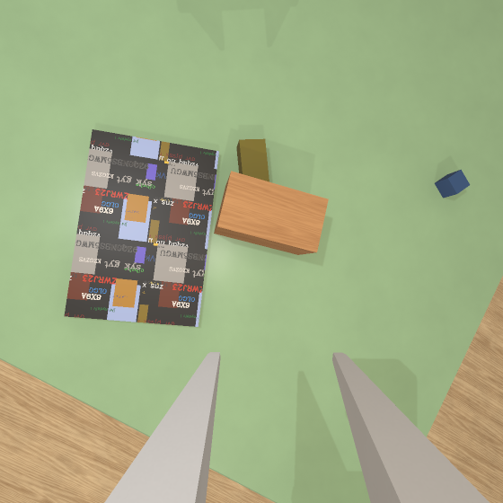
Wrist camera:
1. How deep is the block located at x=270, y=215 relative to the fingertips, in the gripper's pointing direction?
19.7 centimeters
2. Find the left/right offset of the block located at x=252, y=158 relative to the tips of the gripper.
0.7 centimeters to the left
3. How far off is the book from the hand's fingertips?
24.8 centimeters
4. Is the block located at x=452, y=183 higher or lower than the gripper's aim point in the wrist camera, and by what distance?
0.8 centimeters up
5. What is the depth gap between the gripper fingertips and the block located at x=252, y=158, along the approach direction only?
25.6 centimeters
